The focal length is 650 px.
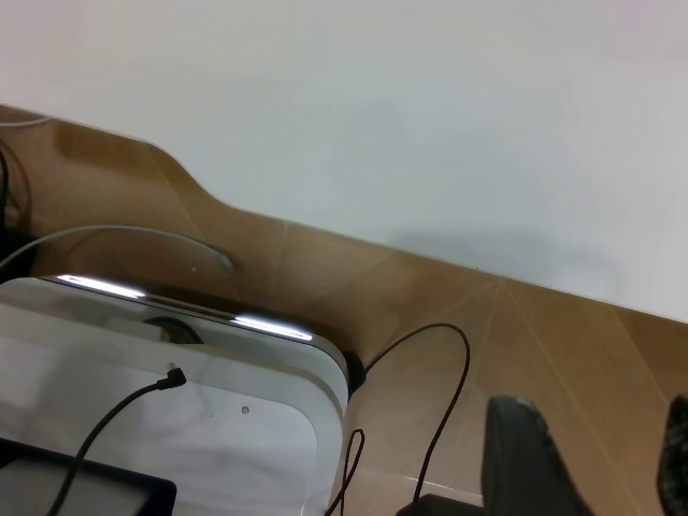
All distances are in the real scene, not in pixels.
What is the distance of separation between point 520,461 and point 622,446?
4.168 feet

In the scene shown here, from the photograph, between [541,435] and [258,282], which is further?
[258,282]

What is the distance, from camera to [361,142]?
1.287 ft

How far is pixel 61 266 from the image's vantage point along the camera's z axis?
123.3 centimetres

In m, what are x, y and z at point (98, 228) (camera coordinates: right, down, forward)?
(-0.444, -0.065, 1.218)

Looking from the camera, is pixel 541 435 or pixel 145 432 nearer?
pixel 541 435

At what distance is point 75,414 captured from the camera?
81.0 cm

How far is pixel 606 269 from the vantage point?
39.7cm

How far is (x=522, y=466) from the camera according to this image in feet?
0.324

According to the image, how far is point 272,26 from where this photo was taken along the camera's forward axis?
0.388 metres

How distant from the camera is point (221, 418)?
2.703 feet

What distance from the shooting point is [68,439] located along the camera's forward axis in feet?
2.668

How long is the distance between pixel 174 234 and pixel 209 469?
513 mm

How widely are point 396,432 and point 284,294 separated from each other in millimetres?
340

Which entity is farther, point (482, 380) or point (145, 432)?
point (482, 380)

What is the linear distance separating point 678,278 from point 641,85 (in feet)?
0.383

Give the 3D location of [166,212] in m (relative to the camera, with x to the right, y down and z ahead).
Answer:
(-0.317, -0.095, 1.207)
